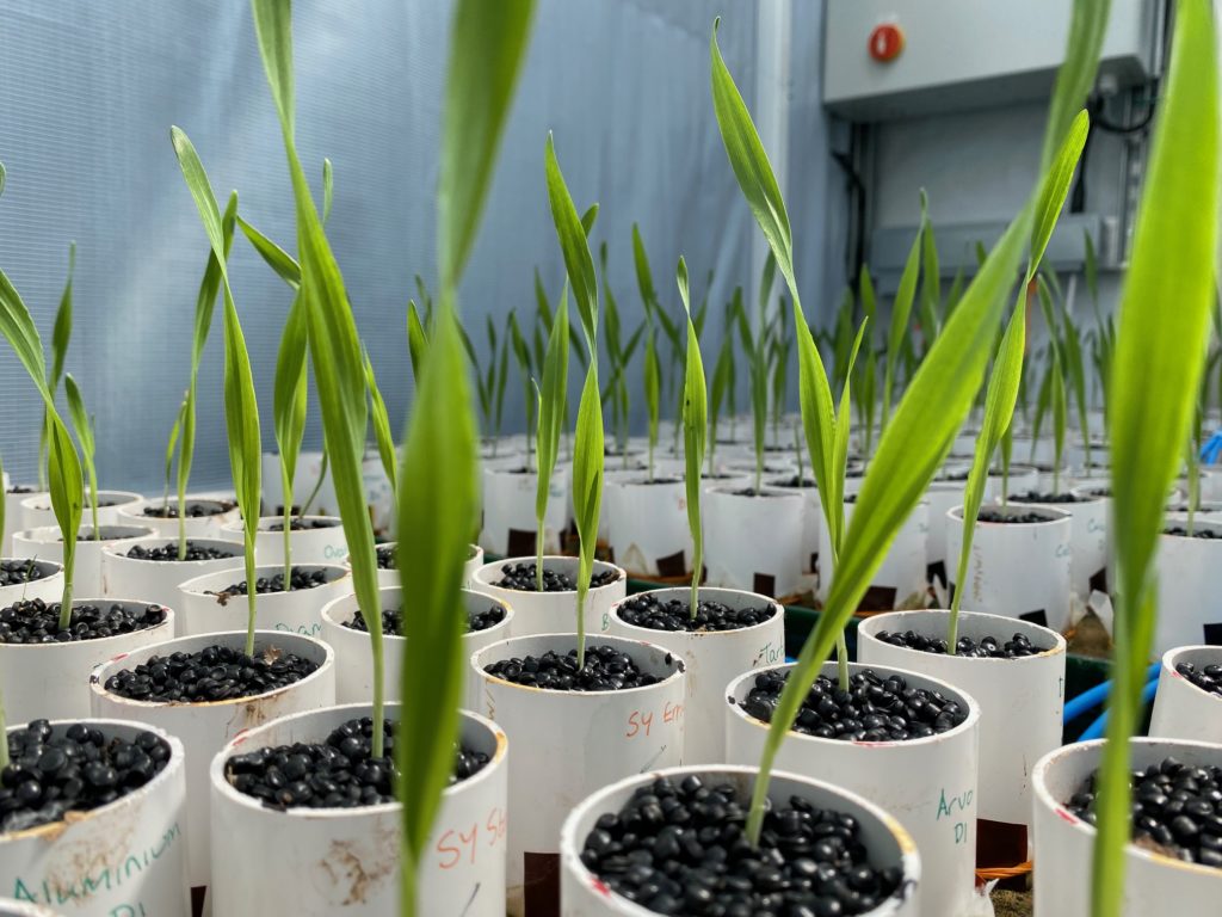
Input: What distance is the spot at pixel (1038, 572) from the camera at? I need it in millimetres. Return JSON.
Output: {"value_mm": 394}
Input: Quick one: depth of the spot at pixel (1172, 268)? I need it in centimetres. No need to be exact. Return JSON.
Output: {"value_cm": 15}
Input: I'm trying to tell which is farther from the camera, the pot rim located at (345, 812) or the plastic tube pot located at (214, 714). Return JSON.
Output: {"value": "plastic tube pot"}
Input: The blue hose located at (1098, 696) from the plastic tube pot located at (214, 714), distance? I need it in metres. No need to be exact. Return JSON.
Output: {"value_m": 0.23}
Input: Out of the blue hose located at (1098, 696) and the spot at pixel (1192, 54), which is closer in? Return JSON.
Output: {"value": "spot at pixel (1192, 54)"}
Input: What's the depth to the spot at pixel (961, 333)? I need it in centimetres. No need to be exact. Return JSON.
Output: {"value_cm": 17}
